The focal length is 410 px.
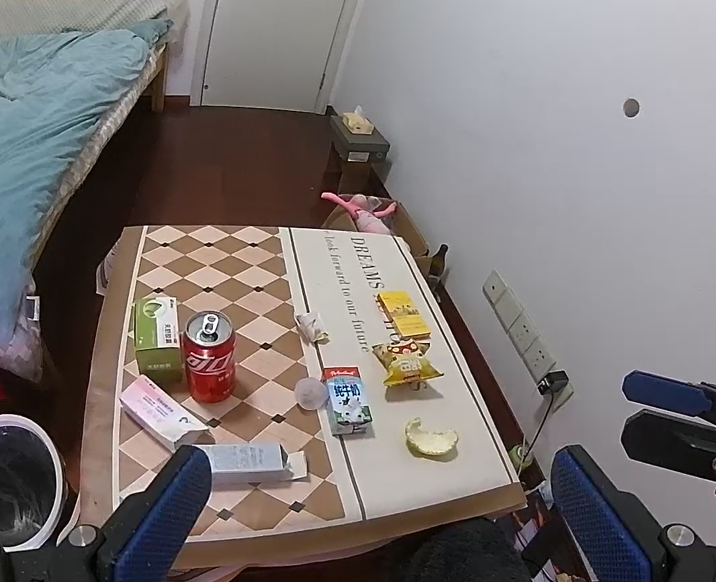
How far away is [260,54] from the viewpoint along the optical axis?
229.1 cm

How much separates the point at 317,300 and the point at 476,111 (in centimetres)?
94.3

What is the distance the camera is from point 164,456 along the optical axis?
1.384ft

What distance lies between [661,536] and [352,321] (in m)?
0.615

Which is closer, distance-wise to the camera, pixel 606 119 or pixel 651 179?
pixel 651 179

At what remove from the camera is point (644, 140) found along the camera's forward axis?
2.260ft

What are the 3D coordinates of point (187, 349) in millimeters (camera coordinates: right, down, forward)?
(-192, 63, 433)

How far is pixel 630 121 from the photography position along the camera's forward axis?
28.26 inches

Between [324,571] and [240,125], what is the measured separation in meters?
2.300

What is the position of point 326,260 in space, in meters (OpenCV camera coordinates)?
(-0.060, -0.057, 0.770)

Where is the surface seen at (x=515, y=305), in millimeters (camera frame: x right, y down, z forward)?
(439, 35, 1093)

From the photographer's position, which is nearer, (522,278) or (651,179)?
(651,179)

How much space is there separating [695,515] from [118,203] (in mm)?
2067

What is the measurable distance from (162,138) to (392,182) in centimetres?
126.7

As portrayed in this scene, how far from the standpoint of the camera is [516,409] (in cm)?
106.9

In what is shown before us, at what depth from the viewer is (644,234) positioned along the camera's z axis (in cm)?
71.1

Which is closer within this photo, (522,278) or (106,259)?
(106,259)

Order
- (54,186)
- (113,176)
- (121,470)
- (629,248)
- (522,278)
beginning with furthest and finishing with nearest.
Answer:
(113,176) > (522,278) > (629,248) > (54,186) > (121,470)

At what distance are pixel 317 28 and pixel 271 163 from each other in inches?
43.75

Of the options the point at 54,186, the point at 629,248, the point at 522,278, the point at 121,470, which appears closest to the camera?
the point at 121,470

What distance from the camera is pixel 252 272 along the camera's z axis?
0.697 meters

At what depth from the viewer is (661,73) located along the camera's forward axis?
61.4 centimetres

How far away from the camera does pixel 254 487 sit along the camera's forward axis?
42.8 cm
